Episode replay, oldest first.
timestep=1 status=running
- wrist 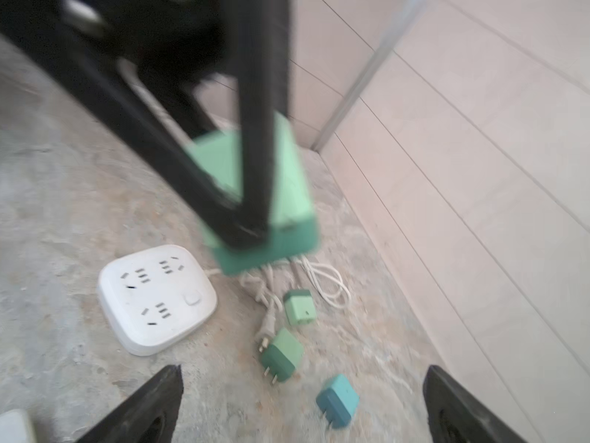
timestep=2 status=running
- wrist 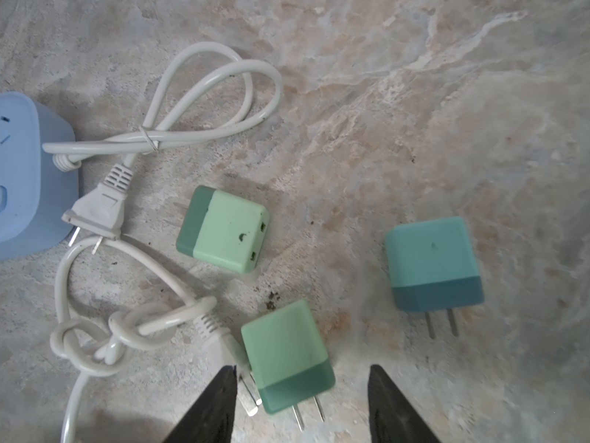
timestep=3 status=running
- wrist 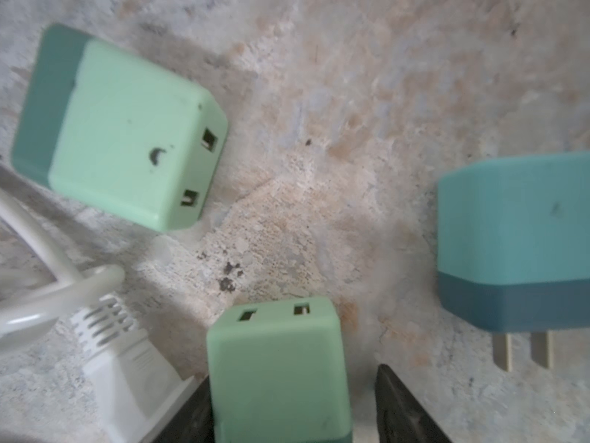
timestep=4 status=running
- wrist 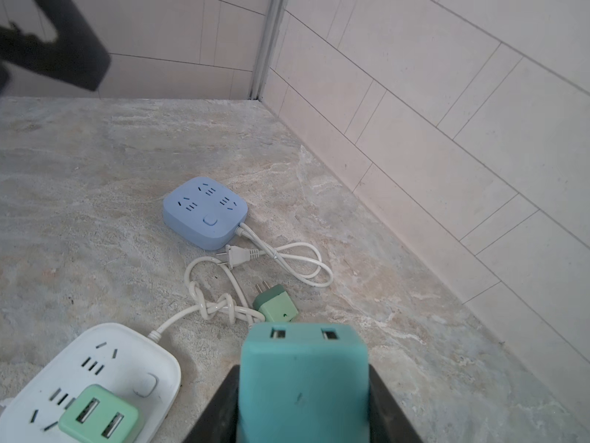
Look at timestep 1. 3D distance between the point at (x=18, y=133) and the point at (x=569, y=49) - 33.7 inches
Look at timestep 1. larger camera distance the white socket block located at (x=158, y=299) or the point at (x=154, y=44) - the white socket block located at (x=158, y=299)
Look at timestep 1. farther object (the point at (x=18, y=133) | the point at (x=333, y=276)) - the point at (x=333, y=276)
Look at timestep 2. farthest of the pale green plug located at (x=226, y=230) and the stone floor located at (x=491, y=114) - the stone floor
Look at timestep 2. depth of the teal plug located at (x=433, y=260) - 5.2 inches
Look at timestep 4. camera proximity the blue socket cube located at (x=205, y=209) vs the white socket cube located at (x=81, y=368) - the white socket cube
